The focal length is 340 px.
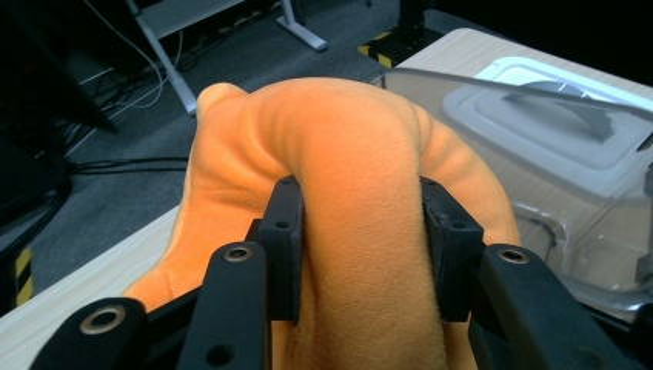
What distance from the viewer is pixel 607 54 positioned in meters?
1.133

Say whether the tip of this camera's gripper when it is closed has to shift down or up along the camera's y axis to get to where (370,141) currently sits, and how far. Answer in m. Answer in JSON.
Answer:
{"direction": "up", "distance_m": 0.020}

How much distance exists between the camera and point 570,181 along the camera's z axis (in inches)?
14.10

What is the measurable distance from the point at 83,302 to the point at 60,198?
1.377 m

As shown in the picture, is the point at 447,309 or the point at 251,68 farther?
the point at 251,68

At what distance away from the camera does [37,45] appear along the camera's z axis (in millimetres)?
1257

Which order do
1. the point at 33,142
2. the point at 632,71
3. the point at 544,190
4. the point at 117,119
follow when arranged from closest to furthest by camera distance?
the point at 544,190, the point at 632,71, the point at 33,142, the point at 117,119

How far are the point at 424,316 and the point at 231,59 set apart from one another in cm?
211.3

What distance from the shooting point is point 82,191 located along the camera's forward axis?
4.802 ft

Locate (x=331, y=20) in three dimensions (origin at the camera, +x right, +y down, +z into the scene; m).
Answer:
(0.032, -1.006, 2.039)

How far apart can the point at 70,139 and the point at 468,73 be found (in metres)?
1.991

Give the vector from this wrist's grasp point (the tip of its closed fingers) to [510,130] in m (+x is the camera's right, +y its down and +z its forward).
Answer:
(0.221, -0.076, 0.304)

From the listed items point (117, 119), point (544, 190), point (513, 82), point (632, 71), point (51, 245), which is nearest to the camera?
point (544, 190)

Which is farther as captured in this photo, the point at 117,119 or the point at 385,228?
the point at 117,119

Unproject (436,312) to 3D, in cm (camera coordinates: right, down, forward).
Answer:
(2.6, 3.0, 7.9)

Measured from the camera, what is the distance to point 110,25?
172.0 centimetres

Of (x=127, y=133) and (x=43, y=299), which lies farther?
(x=127, y=133)

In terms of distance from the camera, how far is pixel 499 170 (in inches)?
15.04

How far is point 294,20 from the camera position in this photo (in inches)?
79.85

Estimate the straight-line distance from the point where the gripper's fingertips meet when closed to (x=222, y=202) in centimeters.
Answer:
6.2

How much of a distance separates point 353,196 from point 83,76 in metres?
2.521

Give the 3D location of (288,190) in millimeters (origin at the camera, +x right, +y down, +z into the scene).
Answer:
(-11, 1, 96)

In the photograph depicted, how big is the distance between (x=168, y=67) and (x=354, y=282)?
2020 millimetres

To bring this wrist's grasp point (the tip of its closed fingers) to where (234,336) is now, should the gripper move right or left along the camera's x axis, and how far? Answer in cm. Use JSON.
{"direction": "left", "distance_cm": 2.3}

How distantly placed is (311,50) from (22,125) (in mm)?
1456

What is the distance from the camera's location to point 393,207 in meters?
0.085

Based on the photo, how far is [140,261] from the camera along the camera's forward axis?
15.40 inches
